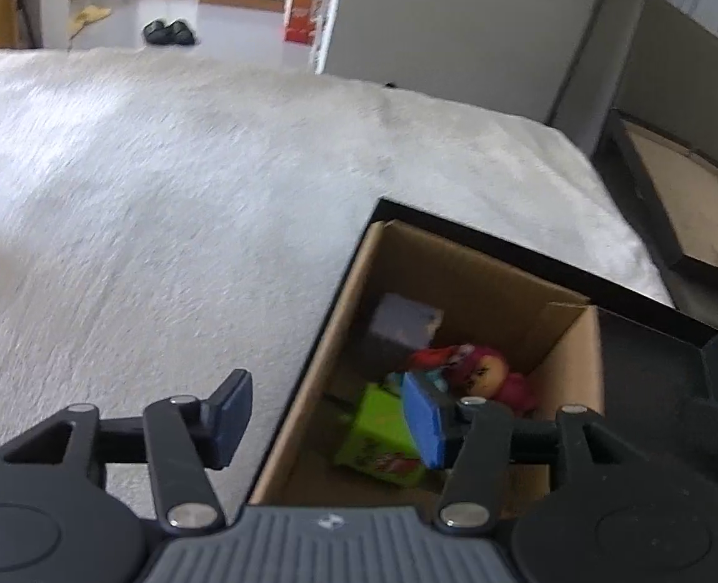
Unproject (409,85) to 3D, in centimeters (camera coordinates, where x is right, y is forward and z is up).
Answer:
(19.3, 157.1, 74.5)

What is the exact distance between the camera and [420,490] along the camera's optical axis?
0.263 metres

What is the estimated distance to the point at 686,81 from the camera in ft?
2.307

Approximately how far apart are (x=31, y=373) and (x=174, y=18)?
2.361m

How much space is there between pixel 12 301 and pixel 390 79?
5.053ft

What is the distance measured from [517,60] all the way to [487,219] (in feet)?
4.313

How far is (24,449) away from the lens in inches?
2.76

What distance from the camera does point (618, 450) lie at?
3.20 inches

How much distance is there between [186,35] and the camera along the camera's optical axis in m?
1.702

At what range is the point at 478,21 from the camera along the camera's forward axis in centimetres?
137.5

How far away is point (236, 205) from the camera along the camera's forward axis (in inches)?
16.43

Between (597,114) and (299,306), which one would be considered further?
(597,114)

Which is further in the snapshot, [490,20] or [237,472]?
[490,20]

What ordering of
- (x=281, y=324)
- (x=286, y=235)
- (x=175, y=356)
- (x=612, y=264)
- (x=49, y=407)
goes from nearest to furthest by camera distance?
(x=49, y=407)
(x=175, y=356)
(x=281, y=324)
(x=286, y=235)
(x=612, y=264)

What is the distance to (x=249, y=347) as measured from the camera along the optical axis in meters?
0.314

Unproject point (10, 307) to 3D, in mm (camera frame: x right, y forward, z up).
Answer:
(-257, 274, -15)

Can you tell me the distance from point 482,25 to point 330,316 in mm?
1467

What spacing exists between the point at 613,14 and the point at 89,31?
88.61 inches

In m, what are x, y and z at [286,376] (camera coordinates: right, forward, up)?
(-0.048, 0.305, -0.057)

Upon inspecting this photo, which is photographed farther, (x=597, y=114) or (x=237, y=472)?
(x=597, y=114)

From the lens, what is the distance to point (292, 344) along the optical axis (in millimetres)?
324

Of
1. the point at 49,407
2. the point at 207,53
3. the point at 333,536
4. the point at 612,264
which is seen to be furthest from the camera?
the point at 207,53

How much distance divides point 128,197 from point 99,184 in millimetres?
40
